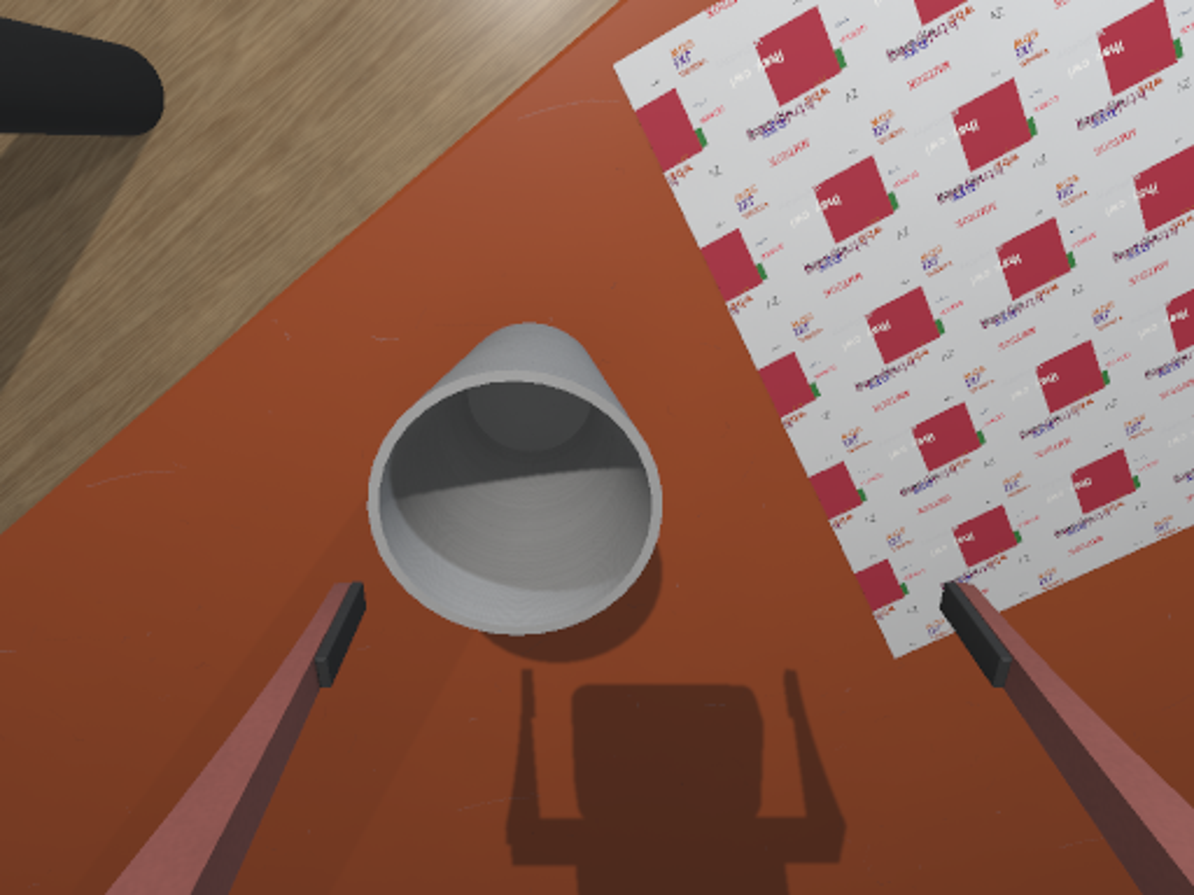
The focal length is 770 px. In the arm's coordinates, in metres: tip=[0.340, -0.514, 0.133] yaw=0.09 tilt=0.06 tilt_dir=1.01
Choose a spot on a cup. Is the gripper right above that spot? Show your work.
Cup: at (516, 488)
Going straight down, the gripper lands at: (616, 414)
Gap right in the picture ~ -0.032 m
Gap up in the picture ~ -0.056 m
Picture right, in the arm's axes = (cos(yaw), sin(yaw)) = (cos(0.09), sin(0.09)) = (0.996, 0.090)
Picture up, in the arm's axes = (-sin(yaw), cos(yaw)) = (-0.090, 0.996)
Move = gap right * picture right + gap up * picture up = -0.032 * (0.996, 0.090) + (-0.056) * (-0.090, 0.996) = (-0.027, -0.059) m
New position = tip + move = (0.340, -0.514) + (-0.027, -0.059) = (0.313, -0.573) m
Distance to move = sqrt((-0.027)**2 + (-0.059)**2) = 0.065 m
Lined up (within 0.02 m)? 0.065 >= 0.02, so no
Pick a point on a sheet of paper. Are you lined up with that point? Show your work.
Sheet of paper: at (952, 271)
Going straight down, the gripper lands at: (616, 414)
Gap right in the picture ~ 0.142 m
Gap up in the picture ~ 0.021 m
Picture right, in the arm's axes = (cos(yaw), sin(yaw)) = (cos(0.09), sin(0.09)) = (0.996, 0.090)
Picture up, in the arm's axes = (-sin(yaw), cos(yaw)) = (-0.090, 0.996)
Move = gap right * picture right + gap up * picture up = 0.142 * (0.996, 0.090) + 0.021 * (-0.090, 0.996) = (0.140, 0.034) m
New position = tip + move = (0.340, -0.514) + (0.140, 0.034) = (0.480, -0.480) m
Distance to move = sqrt(0.140**2 + 0.034**2) = 0.144 m
Lined up (within 0.02 m)? 0.144 >= 0.02, so no
